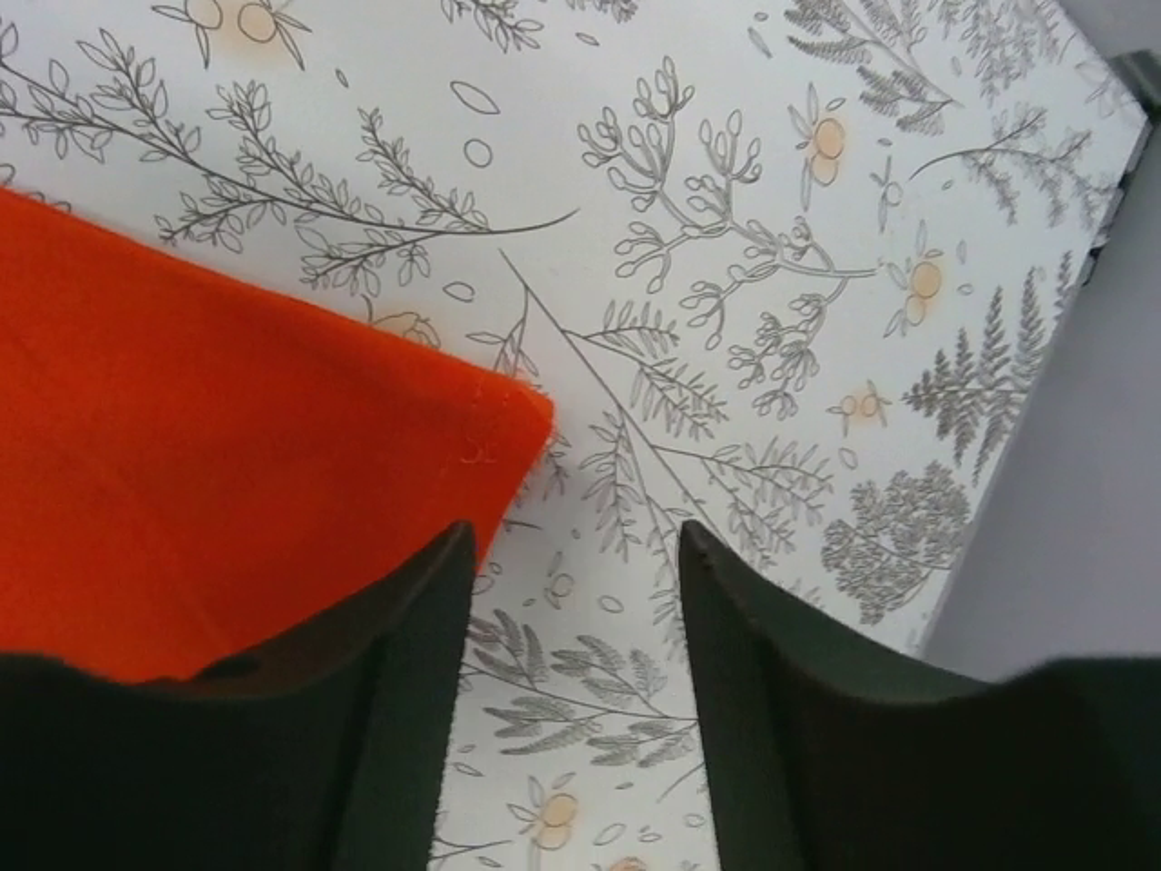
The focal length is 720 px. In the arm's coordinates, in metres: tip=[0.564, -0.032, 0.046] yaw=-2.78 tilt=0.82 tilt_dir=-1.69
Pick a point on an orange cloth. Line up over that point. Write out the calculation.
Orange cloth: pixel (227, 454)
Where the gripper would land: (519, 502)
Error right in the image ≈ -0.064 m
Error up in the image ≈ 0.017 m
Image right, in the arm's axes = (cos(yaw), sin(yaw)) = (cos(-2.78), sin(-2.78)) = (-0.935, -0.354)
Image up, in the arm's axes = (-sin(yaw), cos(yaw)) = (0.354, -0.935)
Move = error right × image right + error up × image up = -0.064 × (-0.935, -0.354) + 0.017 × (0.354, -0.935) = (0.066, 0.007) m
Target = tip + move = (0.564, -0.032) + (0.066, 0.007) = (0.630, -0.025) m
Distance to move = √(0.066² + 0.007²) = 0.066 m
Lined up already (within 0.02 m)? 0.066 ≥ 0.02, so no
